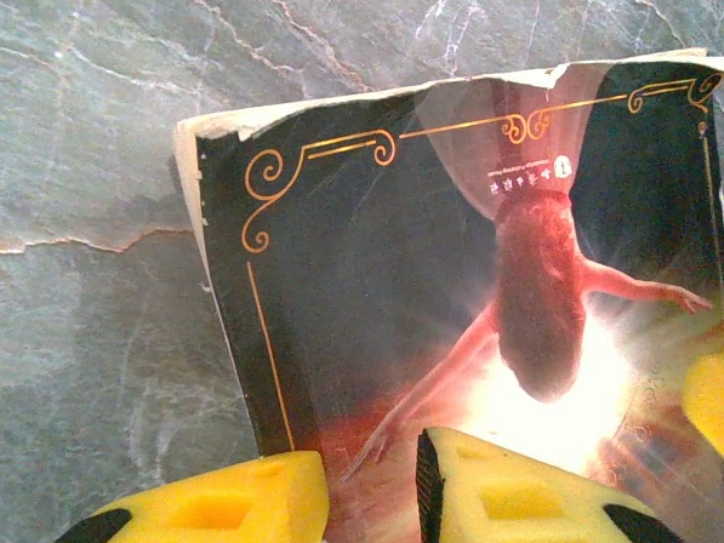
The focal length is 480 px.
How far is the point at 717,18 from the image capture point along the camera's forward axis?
5.72 inches

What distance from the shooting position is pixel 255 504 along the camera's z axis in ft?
0.22

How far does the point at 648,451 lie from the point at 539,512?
84 millimetres

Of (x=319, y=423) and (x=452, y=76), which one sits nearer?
(x=319, y=423)

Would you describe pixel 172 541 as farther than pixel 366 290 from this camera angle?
No

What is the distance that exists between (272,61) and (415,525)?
0.330 feet

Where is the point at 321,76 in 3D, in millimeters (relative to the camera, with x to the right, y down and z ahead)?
(-8, -40, 99)

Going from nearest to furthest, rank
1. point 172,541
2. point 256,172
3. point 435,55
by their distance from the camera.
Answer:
1. point 172,541
2. point 256,172
3. point 435,55

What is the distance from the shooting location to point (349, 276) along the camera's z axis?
0.299 ft

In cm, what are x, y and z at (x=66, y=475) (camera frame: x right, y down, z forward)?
(-5.4, 3.7, 8.5)

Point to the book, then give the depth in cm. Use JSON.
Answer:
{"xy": [377, 266], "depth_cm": 9.3}

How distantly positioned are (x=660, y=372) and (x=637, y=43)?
0.301 ft

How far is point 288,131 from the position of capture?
8.4cm

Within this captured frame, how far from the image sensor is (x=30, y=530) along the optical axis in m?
0.08

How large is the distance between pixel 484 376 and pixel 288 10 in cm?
8.7

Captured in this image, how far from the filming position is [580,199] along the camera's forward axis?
11.2cm

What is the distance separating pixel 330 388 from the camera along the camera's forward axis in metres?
0.09

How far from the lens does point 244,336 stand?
0.09 metres
